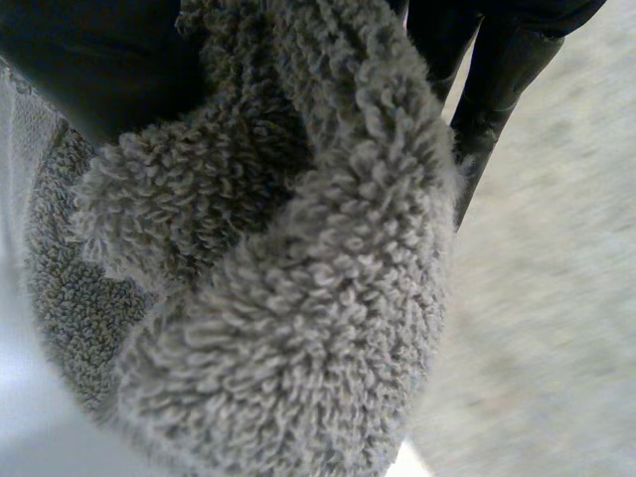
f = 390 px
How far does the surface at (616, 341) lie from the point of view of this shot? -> 44.2 cm
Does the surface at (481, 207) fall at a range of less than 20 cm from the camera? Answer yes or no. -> no
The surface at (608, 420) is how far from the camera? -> 43.7 cm
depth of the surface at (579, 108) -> 48.0 cm
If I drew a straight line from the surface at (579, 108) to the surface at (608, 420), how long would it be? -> 36.8 cm
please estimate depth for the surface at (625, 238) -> 44.9 cm
